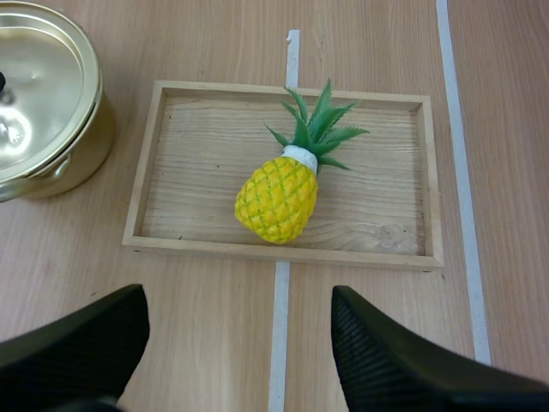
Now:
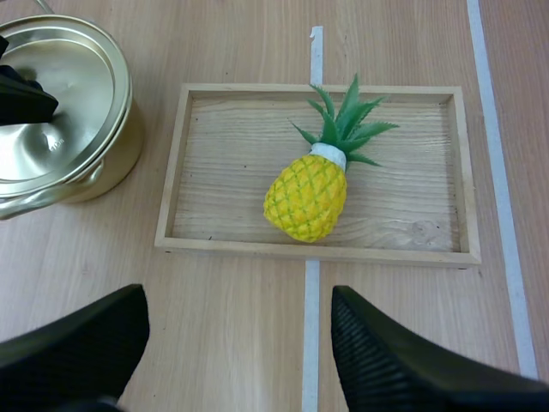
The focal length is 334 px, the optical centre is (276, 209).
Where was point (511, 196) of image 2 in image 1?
[474, 202]
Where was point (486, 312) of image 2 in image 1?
[448, 314]
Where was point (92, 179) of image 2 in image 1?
[57, 175]
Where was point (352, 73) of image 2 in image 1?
[327, 78]
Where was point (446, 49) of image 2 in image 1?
[417, 59]
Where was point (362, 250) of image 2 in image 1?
[331, 252]
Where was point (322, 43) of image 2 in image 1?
[298, 46]
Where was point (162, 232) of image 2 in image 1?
[131, 230]
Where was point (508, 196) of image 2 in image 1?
[470, 203]
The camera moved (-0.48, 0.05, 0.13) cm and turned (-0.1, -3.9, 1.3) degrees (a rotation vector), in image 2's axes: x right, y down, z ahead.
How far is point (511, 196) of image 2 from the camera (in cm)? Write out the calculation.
In image 1: (474, 202)
Lens distortion: small
Without the rotation = (474, 202) rotated by (0.1, 3.9, -1.3) degrees = (506, 196)
Parallax in x = 506 - 511 = -5 px, too small to triangulate
Estimated depth ≈ 28.9 cm
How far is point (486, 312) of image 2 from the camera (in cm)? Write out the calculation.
In image 1: (448, 314)
Lens distortion: small
Without the rotation = (448, 314) rotated by (0.1, 3.9, -1.3) degrees = (480, 313)
Parallax in x = 480 - 486 = -6 px, too small to triangulate
Estimated depth ≈ 26.5 cm
